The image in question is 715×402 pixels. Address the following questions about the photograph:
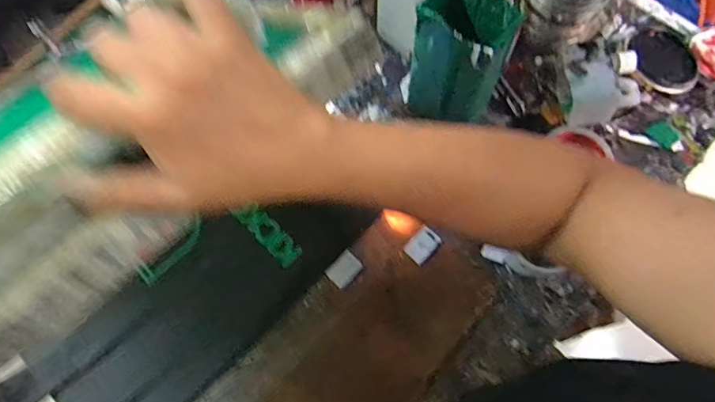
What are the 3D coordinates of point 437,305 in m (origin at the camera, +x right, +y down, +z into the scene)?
(0.098, 0.126, 0.565)

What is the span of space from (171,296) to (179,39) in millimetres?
411

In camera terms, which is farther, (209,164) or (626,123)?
(626,123)

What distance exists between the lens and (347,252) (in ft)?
1.878

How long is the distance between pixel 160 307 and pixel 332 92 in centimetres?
38.9

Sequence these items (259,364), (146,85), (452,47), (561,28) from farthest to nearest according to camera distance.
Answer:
(561,28), (259,364), (452,47), (146,85)

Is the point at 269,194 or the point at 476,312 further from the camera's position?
the point at 476,312

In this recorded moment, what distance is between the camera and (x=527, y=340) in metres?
0.536

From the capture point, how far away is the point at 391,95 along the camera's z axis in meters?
0.651

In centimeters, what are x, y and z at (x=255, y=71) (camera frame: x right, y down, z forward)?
(-5.7, -7.2, 25.5)

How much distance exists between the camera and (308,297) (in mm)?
562

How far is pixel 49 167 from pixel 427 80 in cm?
39.4

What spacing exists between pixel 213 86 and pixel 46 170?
0.093m

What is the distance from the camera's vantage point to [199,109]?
0.779 ft

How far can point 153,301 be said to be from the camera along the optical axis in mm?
572

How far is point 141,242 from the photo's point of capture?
0.940 feet

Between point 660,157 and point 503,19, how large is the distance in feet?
1.054

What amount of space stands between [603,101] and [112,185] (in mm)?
548

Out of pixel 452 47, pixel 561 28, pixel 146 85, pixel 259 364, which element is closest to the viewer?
pixel 146 85

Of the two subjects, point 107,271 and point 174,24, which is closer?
point 174,24

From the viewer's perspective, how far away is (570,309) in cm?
53.8

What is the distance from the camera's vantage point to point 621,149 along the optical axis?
612 millimetres

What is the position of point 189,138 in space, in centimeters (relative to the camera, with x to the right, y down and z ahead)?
(-8.6, -3.2, 23.8)
